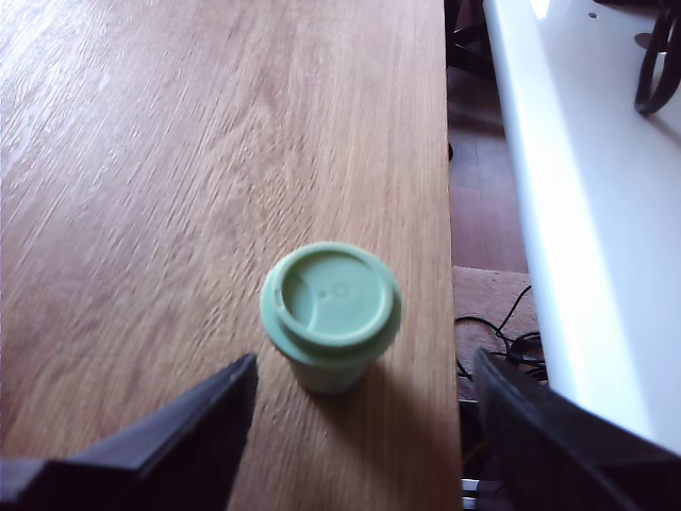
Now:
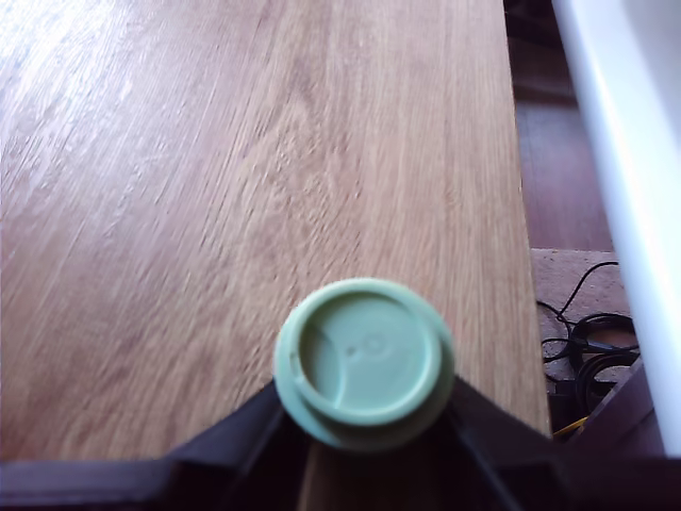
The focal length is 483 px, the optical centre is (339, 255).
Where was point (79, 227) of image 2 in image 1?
[56, 199]
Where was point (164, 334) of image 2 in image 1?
[133, 294]
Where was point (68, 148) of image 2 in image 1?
[47, 130]
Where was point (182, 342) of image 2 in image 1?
[149, 301]
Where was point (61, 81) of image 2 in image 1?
[41, 70]
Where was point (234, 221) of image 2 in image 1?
[200, 203]
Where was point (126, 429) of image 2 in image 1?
[95, 371]
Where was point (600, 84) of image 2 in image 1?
[519, 110]
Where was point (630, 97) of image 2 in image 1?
[542, 122]
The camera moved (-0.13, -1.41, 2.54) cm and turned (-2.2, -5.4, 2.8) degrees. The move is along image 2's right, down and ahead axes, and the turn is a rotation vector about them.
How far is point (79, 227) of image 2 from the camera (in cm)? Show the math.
In image 1: (56, 199)
Lens distortion: small
Corrected for the turn = (56, 199) rotated by (2.2, 5.4, -2.8) degrees = (110, 196)
Shift in x = 110 - 79 = 31 px
Pixels from centre = 110 - 339 = -229 px
Depth = (focal length * move right - pixels from centre * move ahead) / shift = (483 * (-0.13) - (-229) * 2.54) / 31 = (-62.79 - (-581.66)) / 31 = 518.87 / 31 = 16.7 cm
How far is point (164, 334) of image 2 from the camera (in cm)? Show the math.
In image 1: (133, 294)
Lens distortion: small
Corrected for the turn = (133, 294) rotated by (2.2, 5.4, -2.8) degrees = (187, 283)
Shift in y = 283 - 334 = -51 px
Pixels from centre = 283 - 255 = 28 px
Depth = (focal length * move down - pixels from centre * move ahead) / shift = (483 * (-1.41) - 28 * 2.54) / (-51) = (-681.03 - 71.12) / (-51) = -752.15 / (-51) = 14.7 cm
